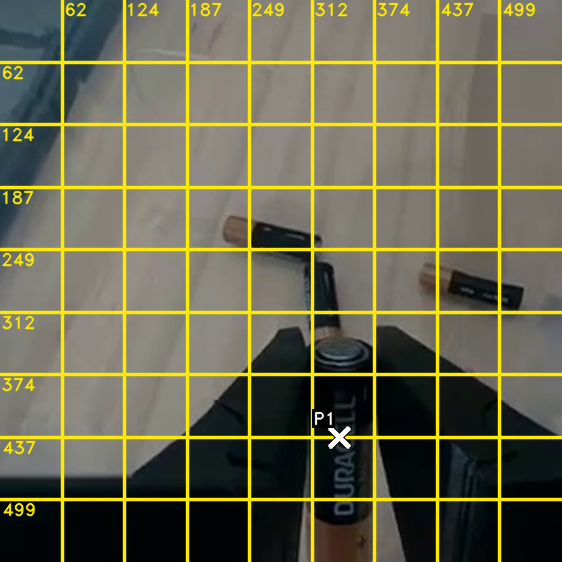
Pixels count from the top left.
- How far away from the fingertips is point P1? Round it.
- About 2 centimeters.
